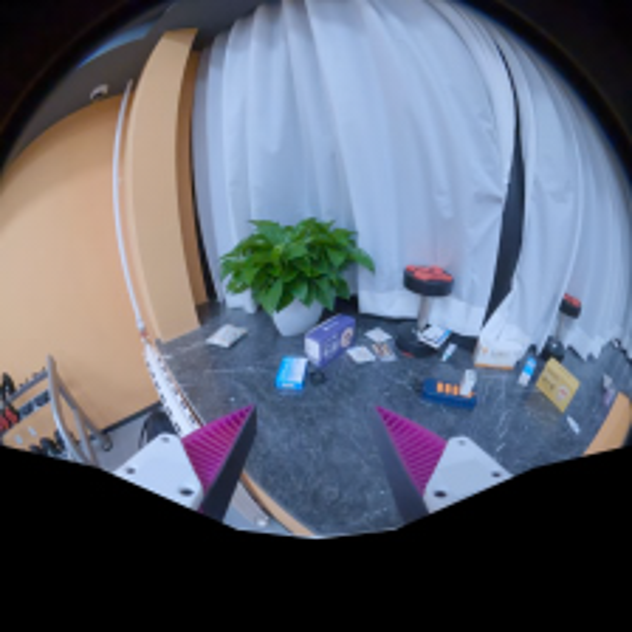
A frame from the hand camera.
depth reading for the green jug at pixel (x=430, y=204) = not in this picture
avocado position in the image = not in view
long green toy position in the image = long green toy not visible
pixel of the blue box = (x=292, y=371)
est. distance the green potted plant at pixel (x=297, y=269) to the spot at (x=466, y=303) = 22 in
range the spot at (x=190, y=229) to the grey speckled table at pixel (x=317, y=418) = 38 in
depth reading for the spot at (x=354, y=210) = 27 in
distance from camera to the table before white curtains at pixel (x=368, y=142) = 22 in
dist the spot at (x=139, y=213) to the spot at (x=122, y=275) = 29 in
